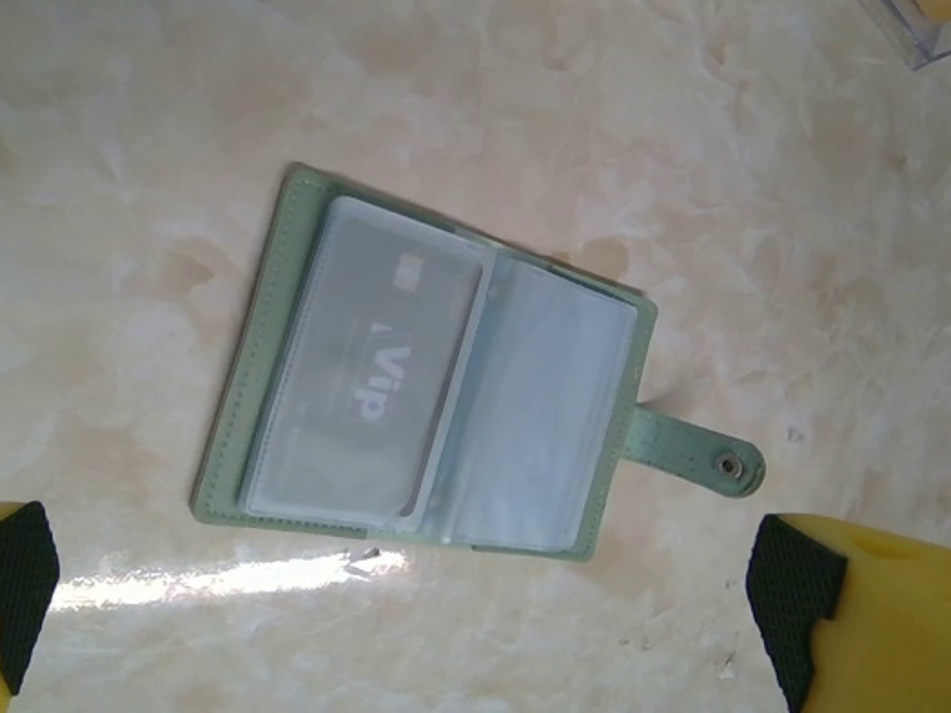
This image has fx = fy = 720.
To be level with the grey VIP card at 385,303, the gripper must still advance 123mm.
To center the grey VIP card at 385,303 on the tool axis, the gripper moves 5mm to the left and 29mm down.
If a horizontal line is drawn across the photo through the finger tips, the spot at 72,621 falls below it.
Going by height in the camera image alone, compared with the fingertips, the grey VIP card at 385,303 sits higher.
